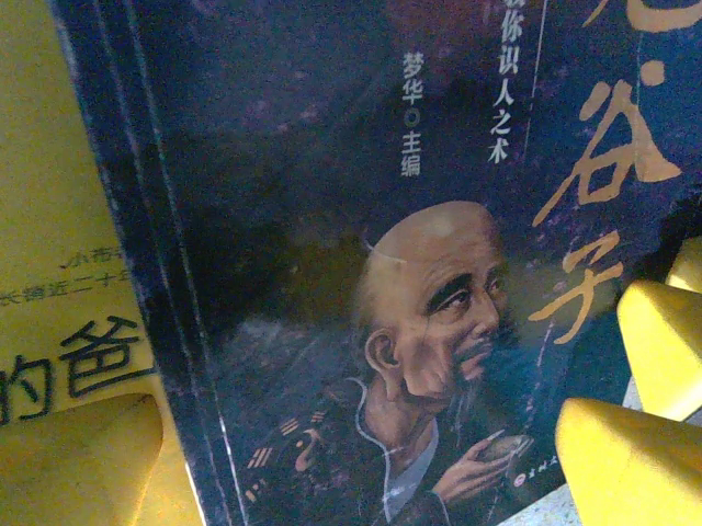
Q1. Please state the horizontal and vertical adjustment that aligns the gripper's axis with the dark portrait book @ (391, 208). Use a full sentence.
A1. In its own frame, the gripper should go toward the dark portrait book by 0.6 cm right and 4.4 cm up.

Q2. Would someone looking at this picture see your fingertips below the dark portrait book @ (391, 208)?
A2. Yes.

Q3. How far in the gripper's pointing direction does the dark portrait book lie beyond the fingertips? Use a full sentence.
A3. Projected onto the approach axis, the distance from the fingertips to the dark portrait book comes to 1.1 cm.

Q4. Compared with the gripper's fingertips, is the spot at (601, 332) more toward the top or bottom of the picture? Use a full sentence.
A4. The spot at (601, 332) is closer to the top edge than the gripper's fingertips.

